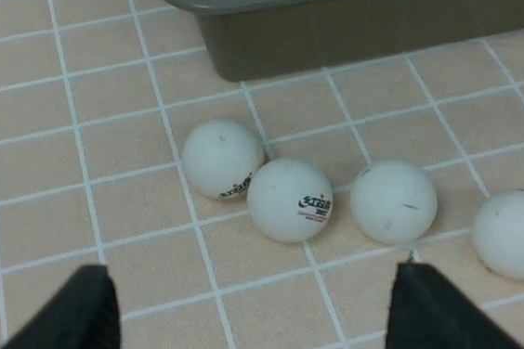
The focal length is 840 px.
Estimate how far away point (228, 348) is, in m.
0.368
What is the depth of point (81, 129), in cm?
45.1
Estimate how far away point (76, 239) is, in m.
0.406
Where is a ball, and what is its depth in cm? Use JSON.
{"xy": [394, 195], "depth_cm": 37.5}
